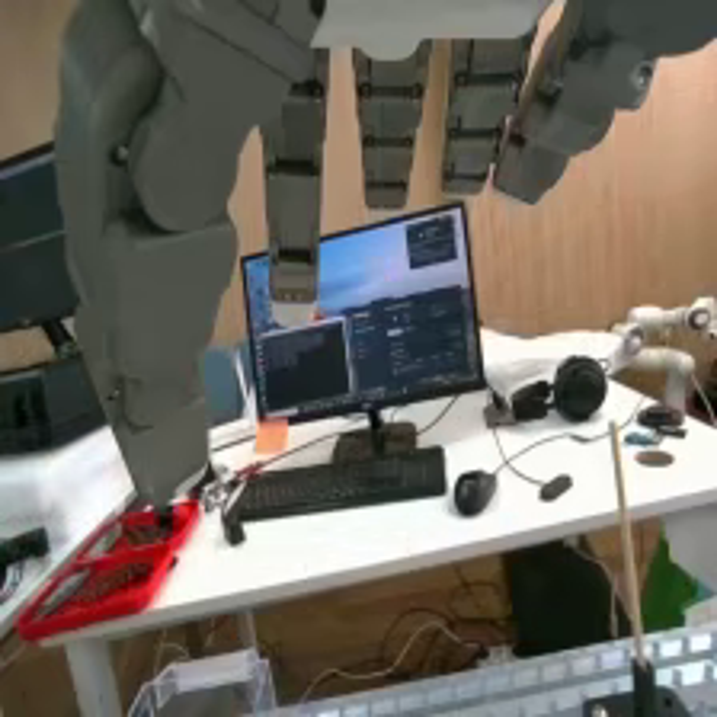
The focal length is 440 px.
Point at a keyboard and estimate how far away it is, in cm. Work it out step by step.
Location: (420, 475)
Endpoints: (239, 500), (442, 471)
Apparent span = √((442 − 239)² + (500 − 471)²) = 205 px
True span ≈ 42.4 cm
Distance = focal length × true span / apparent span = 440 × 42.4 / 205 = 91.0 cm
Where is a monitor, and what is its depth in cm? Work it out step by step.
Location: (395, 321)
Endpoints: (251, 334), (476, 296)
Apparent span = √((476 − 251)² + (334 − 296)²) = 228 px
True span ≈ 53.5 cm
Distance = focal length × true span / apparent span = 440 × 53.5 / 228 = 103.2 cm
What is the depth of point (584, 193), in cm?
246.3
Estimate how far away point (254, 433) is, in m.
1.338
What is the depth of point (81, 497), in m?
1.006
